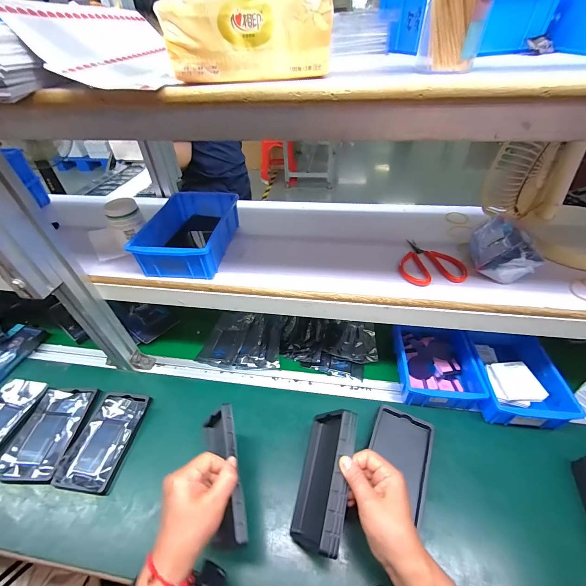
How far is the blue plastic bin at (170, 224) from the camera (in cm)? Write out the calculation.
Endpoints: (126, 243), (230, 242)
True span ≈ 18.8 cm
Span in pixels = √((230 − 126)² + (243 − 242)²) = 104 px
Focal length ≈ 290 px
Distance from the camera = focal length × true span ÷ span in pixels = 290 × 18.8 ÷ 104 = 52.4 cm
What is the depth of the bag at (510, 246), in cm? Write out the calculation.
Endpoints: (481, 225), (521, 278)
True span ≈ 10.3 cm
Span in pixels = √((521 − 481)² + (278 − 225)²) = 66 px
Distance from the camera = focal length × true span ÷ span in pixels = 290 × 10.3 ÷ 66 = 45.3 cm
